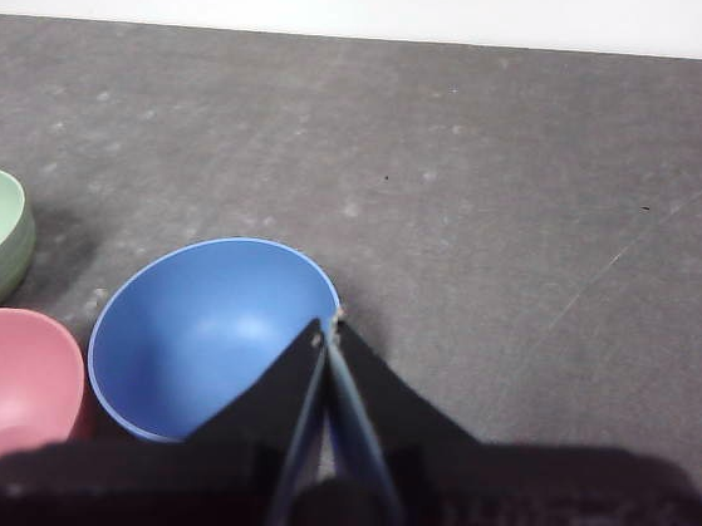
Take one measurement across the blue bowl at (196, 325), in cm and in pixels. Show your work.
Actual size ≈ 14.6 cm
Edges: (101, 402), (295, 251)
Apparent size = sqrt((295 - 101)^2 + (402 - 251)^2) = 246 px
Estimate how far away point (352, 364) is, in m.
0.10
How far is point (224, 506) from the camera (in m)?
0.05
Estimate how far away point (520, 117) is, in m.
0.60
